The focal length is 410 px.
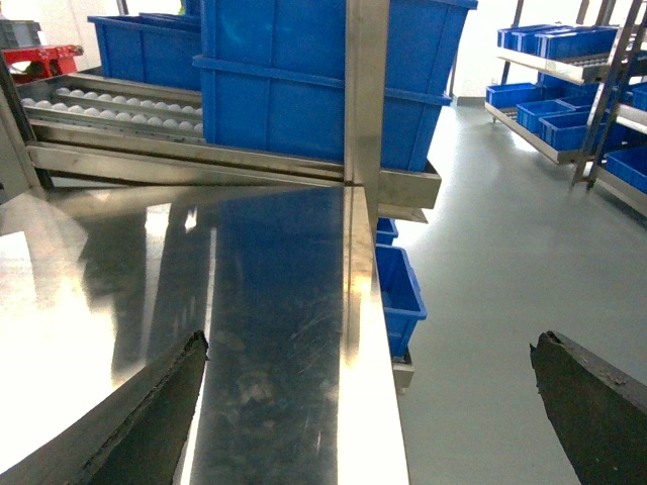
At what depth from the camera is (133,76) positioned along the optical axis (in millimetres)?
1173

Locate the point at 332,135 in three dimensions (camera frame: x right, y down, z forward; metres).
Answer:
(0.003, -0.228, 0.795)

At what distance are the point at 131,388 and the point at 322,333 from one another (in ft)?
1.094

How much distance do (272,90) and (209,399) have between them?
1.969 ft

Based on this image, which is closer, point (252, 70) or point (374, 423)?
point (374, 423)

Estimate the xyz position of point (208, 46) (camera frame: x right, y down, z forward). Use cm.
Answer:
(-21.8, -36.7, 72.0)

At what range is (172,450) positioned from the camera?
8.8 centimetres

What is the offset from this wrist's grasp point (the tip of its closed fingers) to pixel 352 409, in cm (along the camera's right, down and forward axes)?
(0.9, 10.6, 22.8)

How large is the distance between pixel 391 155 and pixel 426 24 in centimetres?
23.5

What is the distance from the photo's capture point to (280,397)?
0.339 metres

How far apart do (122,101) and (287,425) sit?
104.7 cm

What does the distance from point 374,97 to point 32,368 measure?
0.584 meters

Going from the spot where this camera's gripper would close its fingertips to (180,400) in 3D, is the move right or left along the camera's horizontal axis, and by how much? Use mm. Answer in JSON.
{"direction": "left", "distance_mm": 42}

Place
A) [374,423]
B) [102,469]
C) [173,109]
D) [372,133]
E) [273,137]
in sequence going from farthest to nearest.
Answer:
1. [173,109]
2. [273,137]
3. [372,133]
4. [374,423]
5. [102,469]

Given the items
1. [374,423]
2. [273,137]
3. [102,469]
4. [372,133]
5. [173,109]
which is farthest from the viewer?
[173,109]

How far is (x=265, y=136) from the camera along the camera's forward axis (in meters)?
0.807

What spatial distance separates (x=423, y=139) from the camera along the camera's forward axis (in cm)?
79.5

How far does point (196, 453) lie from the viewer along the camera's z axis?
296mm

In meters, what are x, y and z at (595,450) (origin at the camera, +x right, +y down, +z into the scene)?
(0.051, 0.038, 0.078)

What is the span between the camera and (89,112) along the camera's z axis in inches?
37.06

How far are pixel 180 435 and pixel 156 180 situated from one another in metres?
0.754

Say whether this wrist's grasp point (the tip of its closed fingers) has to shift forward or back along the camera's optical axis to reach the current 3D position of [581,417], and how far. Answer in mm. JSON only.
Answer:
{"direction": "back", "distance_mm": 20}

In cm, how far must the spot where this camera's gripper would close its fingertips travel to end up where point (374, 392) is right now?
26.4

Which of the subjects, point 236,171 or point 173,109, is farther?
point 173,109

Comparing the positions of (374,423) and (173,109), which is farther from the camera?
(173,109)

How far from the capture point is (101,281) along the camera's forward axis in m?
0.483

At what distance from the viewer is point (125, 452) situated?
7.2cm
